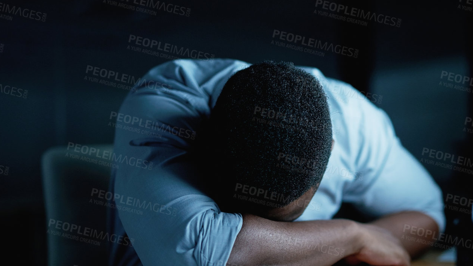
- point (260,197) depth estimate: 65.6 cm
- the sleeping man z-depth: 63.4 cm
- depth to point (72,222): 86.7 cm
